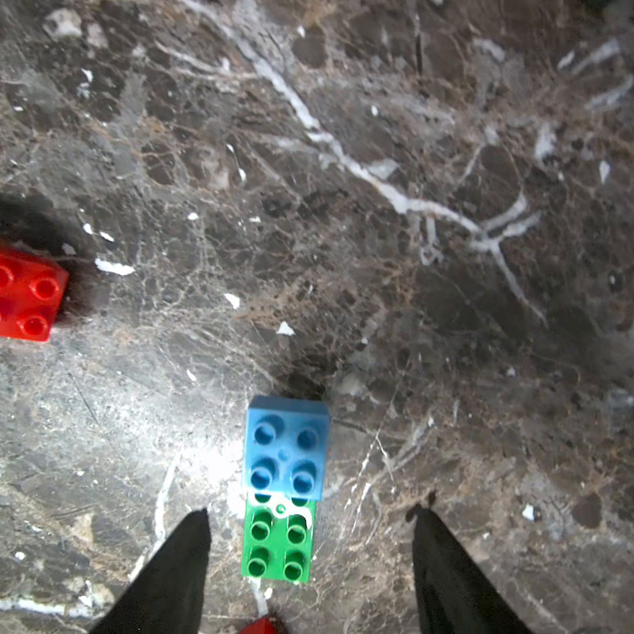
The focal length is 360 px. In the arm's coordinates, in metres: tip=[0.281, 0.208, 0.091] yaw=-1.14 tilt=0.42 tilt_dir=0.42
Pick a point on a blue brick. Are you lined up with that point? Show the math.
Blue brick: pixel (287, 447)
Where the gripper would land: (307, 463)
Error right in the image ~ -0.007 m
Error up in the image ~ 0.006 m
Image right, in the arm's axes = (cos(yaw), sin(yaw)) = (cos(-1.14), sin(-1.14)) = (0.418, -0.909)
Image up, in the arm's axes = (-sin(yaw), cos(yaw)) = (0.909, 0.418)
Move = error right * image right + error up * image up = -0.007 * (0.418, -0.909) + 0.006 * (0.909, 0.418) = (0.003, 0.009) m
Goal = tip + move = (0.281, 0.208) + (0.003, 0.009) = (0.284, 0.217) m
Distance to move = sqrt(0.003**2 + 0.009**2) = 0.009 m
Lined up (within 0.02 m)? 0.009 < 0.02, so yes
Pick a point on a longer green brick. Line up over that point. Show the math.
Longer green brick: pixel (278, 543)
Where the gripper would land: (307, 463)
Error right in the image ~ -0.012 m
Error up in the image ~ -0.041 m
Image right, in the arm's axes = (cos(yaw), sin(yaw)) = (cos(-1.14), sin(-1.14)) = (0.418, -0.909)
Image up, in the arm's axes = (-sin(yaw), cos(yaw)) = (0.909, 0.418)
Move = error right * image right + error up * image up = -0.012 * (0.418, -0.909) + (-0.041) * (0.909, 0.418) = (-0.042, -0.006) m
Goal = tip + move = (0.281, 0.208) + (-0.042, -0.006) = (0.239, 0.202) m
Distance to move = sqrt((-0.042)**2 + (-0.006)**2) = 0.042 m
Already lined up (within 0.02 m)? 0.042 >= 0.02, so no
